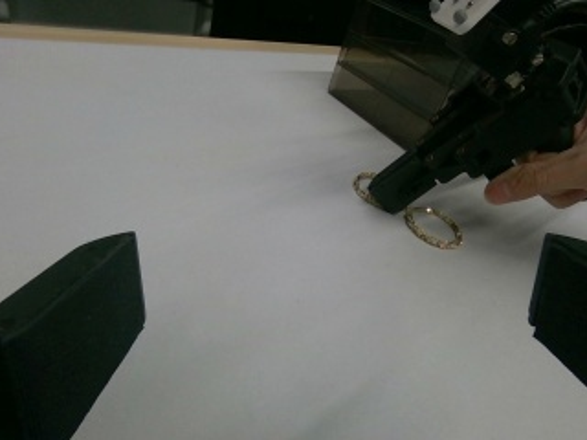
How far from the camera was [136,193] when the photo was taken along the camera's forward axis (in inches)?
9.10

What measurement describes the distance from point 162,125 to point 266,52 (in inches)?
9.49

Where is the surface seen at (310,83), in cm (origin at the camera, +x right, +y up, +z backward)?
(2.0, 15.4, -44.8)

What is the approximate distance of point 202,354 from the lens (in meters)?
0.17

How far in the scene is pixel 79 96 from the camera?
29.5cm

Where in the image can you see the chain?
(433, 224)

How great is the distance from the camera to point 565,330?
0.08 meters

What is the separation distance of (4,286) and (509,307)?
0.27 meters

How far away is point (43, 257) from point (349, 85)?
1.082ft

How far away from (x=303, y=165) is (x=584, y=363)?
9.65 inches

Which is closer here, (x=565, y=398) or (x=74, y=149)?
(x=565, y=398)

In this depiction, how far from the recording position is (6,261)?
0.17 meters

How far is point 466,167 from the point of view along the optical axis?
245 millimetres

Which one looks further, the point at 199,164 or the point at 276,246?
the point at 199,164

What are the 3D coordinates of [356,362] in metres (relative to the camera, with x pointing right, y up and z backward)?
(0.029, -0.066, -0.184)

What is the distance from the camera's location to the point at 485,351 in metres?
0.21

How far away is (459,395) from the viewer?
18.4 cm

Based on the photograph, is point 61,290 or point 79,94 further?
point 79,94
